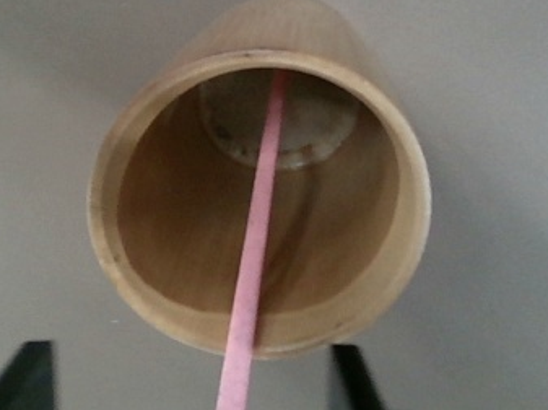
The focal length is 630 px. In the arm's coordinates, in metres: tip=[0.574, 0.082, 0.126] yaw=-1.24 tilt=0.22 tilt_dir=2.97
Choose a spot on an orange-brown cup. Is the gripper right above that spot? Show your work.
Orange-brown cup: at (340, 222)
Spot straight below the gripper: (241, 187)
Offset right in the image ≈ 0.039 m
Offset up in the image ≈ 0.019 m, after correcting for the viewing angle (in raw pixels, the point is below the landing spot)
Image right, in the arm's axes = (cos(yaw), sin(yaw)) = (cos(-1.24), sin(-1.24)) = (0.325, -0.946)
Image up, in the arm's axes = (-sin(yaw), cos(yaw)) = (0.946, 0.325)
Move = offset right * image right + offset up * image up = 0.039 * (0.325, -0.946) + 0.019 * (0.946, 0.325) = (0.031, -0.031) m
New position = tip + move = (0.574, 0.082) + (0.031, -0.031) = (0.605, 0.051) m
Length of the move = sqrt(0.031^2 + (-0.031)^2) = 0.044 m
Lined up (within 0.02 m)? 0.044 >= 0.02, so no
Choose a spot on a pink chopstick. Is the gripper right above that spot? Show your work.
Pink chopstick: at (251, 269)
Spot straight below the gripper: (241, 187)
Offset right in the image ≈ 0.014 m
Offset up in the image ≈ 0.023 m, after correcting for the viewing angle (in raw pixels, the point is below the landing spot)
Image right, in the arm's axes = (cos(yaw), sin(yaw)) = (cos(-1.24), sin(-1.24)) = (0.325, -0.946)
Image up, in the arm's axes = (-sin(yaw), cos(yaw)) = (0.946, 0.325)
Move = offset right * image right + offset up * image up = 0.014 * (0.325, -0.946) + 0.023 * (0.946, 0.325) = (0.026, -0.006) m
New position = tip + move = (0.574, 0.082) + (0.026, -0.006) = (0.600, 0.076) m
Length of the move = sqrt(0.026^2 + (-0.006)^2) = 0.027 m
Lined up (within 0.02 m)? 0.027 >= 0.02, so no
